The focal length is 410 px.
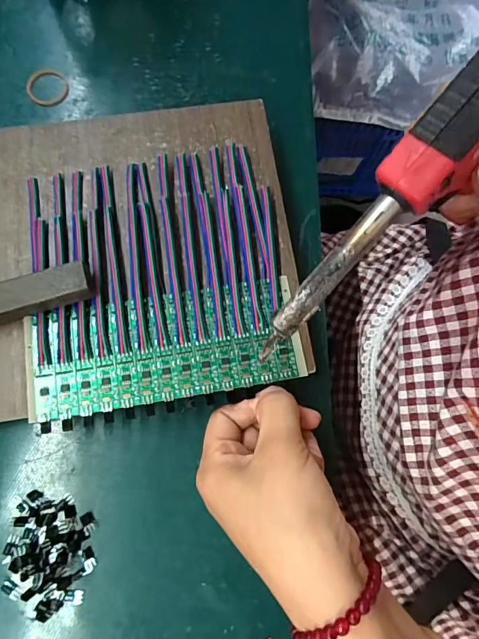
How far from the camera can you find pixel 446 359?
10.32 inches

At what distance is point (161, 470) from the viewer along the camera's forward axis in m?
0.26

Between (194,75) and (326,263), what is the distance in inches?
9.17

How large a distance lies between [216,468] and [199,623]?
10.5 cm

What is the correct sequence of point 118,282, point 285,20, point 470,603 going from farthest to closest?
1. point 285,20
2. point 470,603
3. point 118,282

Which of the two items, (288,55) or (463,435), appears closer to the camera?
(463,435)

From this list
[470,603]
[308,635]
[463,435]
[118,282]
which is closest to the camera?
[308,635]

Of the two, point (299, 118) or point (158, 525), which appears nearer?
point (158, 525)

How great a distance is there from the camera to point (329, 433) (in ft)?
1.27

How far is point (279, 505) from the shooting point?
0.18 metres

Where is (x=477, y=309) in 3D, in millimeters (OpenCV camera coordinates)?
(143, -6, 249)

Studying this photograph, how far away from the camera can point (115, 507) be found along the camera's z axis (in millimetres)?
256

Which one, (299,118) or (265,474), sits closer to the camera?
(265,474)

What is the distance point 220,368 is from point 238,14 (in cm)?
31.4

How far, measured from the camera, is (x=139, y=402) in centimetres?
24.1

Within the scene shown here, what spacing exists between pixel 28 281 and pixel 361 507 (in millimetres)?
311

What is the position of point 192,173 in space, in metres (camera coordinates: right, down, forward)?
(-0.032, -0.098, 0.280)

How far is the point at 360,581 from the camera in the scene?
17.8 centimetres

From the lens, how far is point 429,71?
739 millimetres

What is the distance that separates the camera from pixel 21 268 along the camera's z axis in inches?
10.28

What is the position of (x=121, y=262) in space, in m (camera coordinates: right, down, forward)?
(-0.077, -0.037, 0.266)

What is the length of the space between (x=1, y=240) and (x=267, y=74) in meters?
0.25

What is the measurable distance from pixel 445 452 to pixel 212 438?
0.446ft
